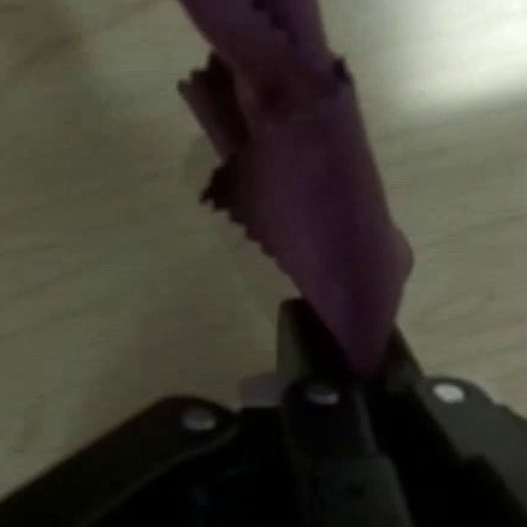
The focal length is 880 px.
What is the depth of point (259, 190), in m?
0.144
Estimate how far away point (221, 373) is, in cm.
20.1
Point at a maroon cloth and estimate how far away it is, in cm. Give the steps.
Position in the image: (309, 177)
Edges: (213, 173), (363, 121)
Size in the image = √((363 − 213)² + (173 − 121)²) = 159 px
Physical size ≈ 2.6 cm
Distance = focal length × physical size / size in the image = 880 × 2.6 / 159 = 14.4 cm
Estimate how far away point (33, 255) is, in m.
0.185
